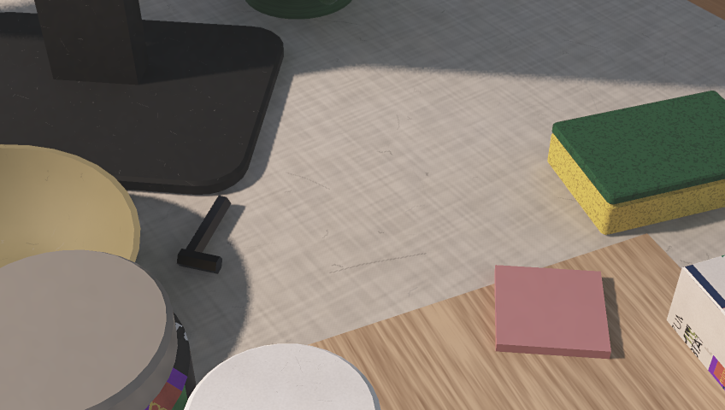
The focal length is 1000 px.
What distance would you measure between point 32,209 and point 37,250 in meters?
0.024

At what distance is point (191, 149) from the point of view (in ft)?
1.891

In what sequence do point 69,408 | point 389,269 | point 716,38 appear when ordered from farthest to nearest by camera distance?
point 716,38, point 389,269, point 69,408

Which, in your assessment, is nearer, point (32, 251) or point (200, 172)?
point (32, 251)

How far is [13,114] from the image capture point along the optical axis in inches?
23.72

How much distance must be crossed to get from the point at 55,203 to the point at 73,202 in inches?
0.42

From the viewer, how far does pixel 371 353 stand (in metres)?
0.474

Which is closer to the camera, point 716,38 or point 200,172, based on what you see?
point 200,172

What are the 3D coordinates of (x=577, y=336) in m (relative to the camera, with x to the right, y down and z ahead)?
(0.102, 0.063, 0.474)

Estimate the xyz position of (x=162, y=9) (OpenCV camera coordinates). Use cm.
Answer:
(-14.3, -14.0, 71.5)

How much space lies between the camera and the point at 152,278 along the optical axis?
0.336 m

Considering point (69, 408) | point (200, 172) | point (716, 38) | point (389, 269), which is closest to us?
point (69, 408)

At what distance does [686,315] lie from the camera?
0.471 meters

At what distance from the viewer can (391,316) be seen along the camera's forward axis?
1.613 feet

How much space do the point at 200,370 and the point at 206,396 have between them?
6.48 inches

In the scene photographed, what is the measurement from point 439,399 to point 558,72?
0.929 ft

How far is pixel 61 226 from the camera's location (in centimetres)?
52.2

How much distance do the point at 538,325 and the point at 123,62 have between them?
306mm

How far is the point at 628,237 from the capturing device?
21.03 inches

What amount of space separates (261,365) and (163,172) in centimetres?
26.7

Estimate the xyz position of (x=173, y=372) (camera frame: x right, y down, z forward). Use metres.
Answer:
(-0.061, 0.055, 0.326)

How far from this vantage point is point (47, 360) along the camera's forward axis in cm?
30.9

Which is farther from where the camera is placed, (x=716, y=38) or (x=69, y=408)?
(x=716, y=38)
